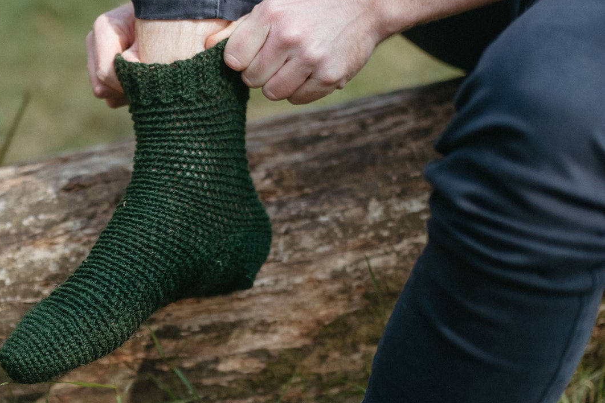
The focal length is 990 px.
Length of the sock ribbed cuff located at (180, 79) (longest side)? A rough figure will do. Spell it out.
ten centimetres

